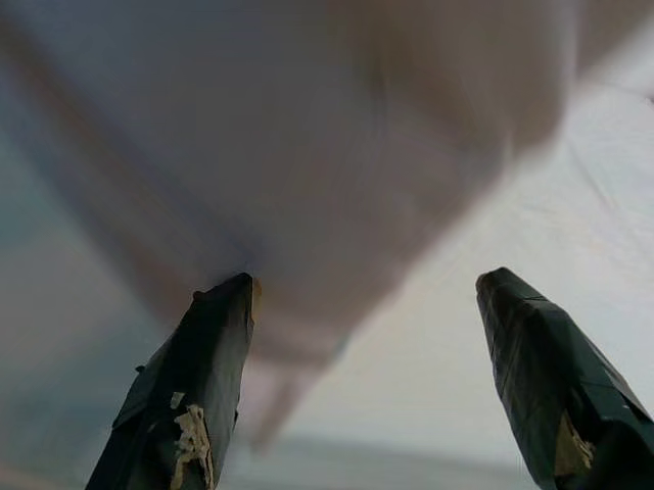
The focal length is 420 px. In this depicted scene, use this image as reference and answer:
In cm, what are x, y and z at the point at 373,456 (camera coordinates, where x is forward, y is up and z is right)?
(23.6, -12.3, 2.7)

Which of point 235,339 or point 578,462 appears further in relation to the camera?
point 235,339

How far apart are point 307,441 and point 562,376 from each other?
18.9 centimetres

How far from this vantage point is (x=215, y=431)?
74mm

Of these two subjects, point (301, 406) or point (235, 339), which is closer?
point (235, 339)

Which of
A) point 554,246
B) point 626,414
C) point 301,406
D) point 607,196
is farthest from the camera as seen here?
point 607,196

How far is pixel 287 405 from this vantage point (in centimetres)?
23.0

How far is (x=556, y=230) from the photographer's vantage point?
439 millimetres

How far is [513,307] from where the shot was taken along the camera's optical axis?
0.290ft

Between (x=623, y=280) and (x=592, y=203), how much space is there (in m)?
0.14

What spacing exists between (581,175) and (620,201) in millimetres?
58

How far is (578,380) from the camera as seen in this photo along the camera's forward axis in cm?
6.5

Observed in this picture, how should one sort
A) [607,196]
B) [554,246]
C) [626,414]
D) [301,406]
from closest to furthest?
[626,414], [301,406], [554,246], [607,196]

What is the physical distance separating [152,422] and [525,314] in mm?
70

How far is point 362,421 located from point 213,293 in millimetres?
181

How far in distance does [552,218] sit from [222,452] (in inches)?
18.28

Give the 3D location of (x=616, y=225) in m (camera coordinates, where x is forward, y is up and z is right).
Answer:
(0.491, 0.019, 0.346)

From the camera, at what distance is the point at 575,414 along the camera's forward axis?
0.07m

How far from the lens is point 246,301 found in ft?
0.32

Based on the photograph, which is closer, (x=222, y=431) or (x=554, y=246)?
(x=222, y=431)

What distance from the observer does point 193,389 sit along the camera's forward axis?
0.07 m

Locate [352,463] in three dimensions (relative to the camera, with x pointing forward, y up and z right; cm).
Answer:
(23.3, -12.5, 1.5)

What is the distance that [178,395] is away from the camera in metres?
0.07
